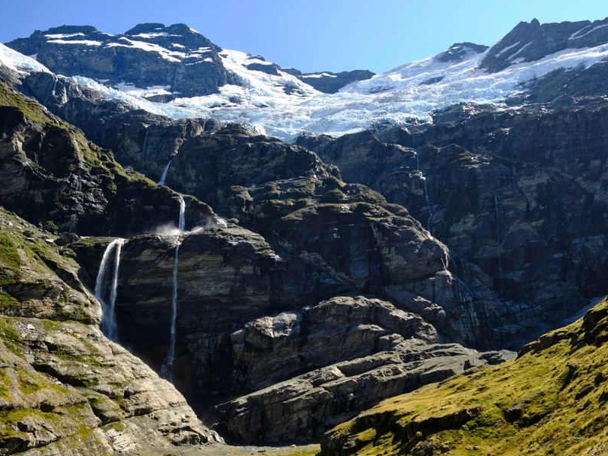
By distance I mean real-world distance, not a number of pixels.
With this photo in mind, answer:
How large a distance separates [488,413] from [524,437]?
1127cm

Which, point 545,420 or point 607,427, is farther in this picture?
point 545,420

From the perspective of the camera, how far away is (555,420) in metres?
54.2

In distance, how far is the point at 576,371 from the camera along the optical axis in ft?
210

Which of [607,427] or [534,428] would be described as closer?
[607,427]

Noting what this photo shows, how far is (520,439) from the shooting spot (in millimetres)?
57800

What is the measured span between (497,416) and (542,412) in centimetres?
764

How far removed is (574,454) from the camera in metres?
40.5

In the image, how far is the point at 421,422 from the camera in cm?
7431

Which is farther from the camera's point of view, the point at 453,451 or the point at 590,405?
the point at 453,451

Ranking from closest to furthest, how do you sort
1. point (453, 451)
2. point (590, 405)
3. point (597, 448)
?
point (597, 448), point (590, 405), point (453, 451)

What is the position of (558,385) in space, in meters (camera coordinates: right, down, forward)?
(31.62, 19.57, 65.23)

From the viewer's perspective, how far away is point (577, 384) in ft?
198

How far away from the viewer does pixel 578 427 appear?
4715 centimetres

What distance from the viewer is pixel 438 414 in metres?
74.7

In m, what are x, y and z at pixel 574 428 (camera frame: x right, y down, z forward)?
(24.71, 18.23, 47.71)

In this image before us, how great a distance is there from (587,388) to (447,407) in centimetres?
2499

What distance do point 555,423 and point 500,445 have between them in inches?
321

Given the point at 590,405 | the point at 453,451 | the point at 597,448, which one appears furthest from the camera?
the point at 453,451

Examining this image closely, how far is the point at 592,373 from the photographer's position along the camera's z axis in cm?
5974

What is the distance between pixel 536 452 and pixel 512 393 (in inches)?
1036

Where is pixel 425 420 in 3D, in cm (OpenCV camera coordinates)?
(1714, 2704, 7393)

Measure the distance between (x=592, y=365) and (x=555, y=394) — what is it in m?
5.50
